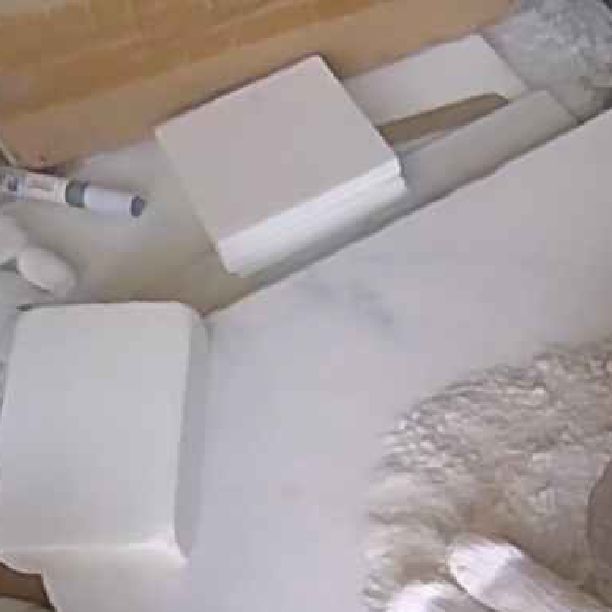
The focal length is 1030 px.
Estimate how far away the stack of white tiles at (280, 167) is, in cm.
53.3
